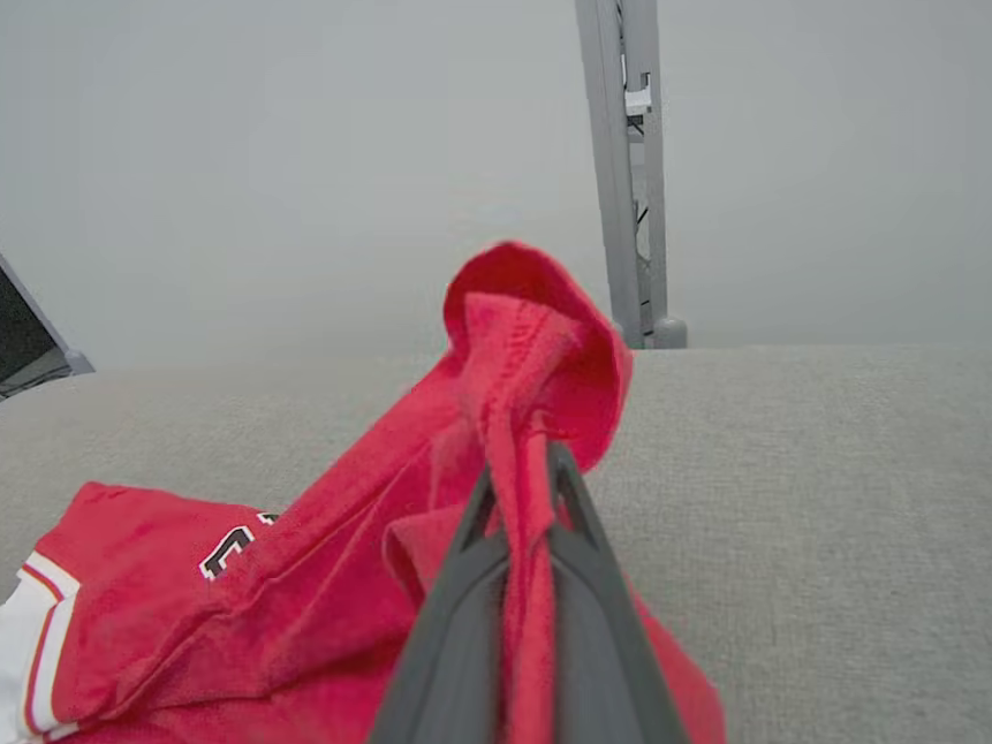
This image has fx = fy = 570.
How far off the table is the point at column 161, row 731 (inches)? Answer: 0.7 inches
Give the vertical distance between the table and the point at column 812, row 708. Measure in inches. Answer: 0.0 inches
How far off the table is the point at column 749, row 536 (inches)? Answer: 0.0 inches
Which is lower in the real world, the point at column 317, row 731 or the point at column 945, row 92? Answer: the point at column 317, row 731
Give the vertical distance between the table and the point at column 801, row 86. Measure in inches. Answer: 4.6 inches
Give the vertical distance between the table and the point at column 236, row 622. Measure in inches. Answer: 1.8 inches
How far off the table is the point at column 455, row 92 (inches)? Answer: 6.3 inches
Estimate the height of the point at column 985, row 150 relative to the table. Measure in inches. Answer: 1.8 inches
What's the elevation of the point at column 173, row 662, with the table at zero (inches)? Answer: 1.4 inches
